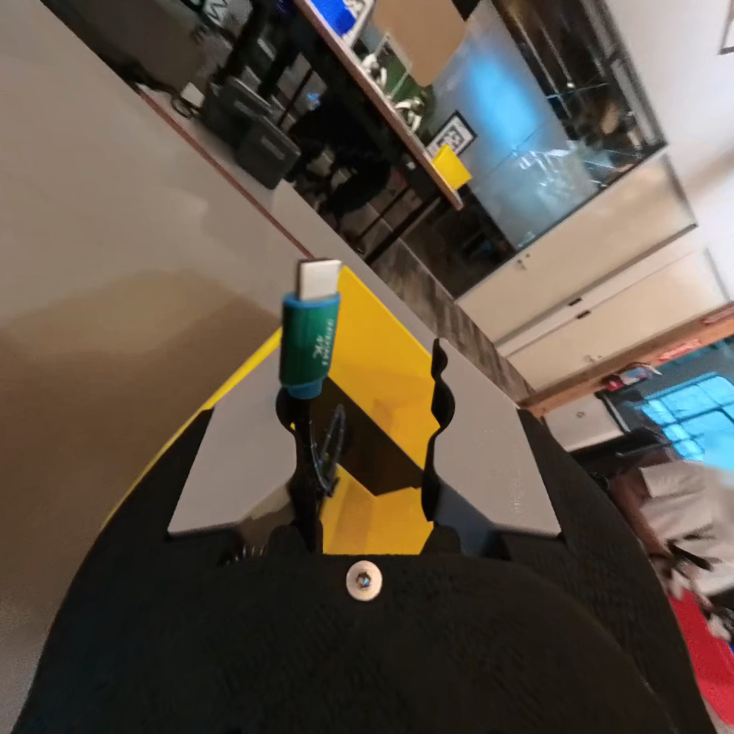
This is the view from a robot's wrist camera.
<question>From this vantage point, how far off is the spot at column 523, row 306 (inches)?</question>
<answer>163.1 in or so.</answer>
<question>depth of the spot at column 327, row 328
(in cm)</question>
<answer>It's 8.4 cm away.</answer>
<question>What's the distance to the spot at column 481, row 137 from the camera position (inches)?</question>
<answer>The spot at column 481, row 137 sits about 124.0 in away.</answer>
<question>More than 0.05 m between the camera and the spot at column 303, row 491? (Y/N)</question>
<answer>Y</answer>
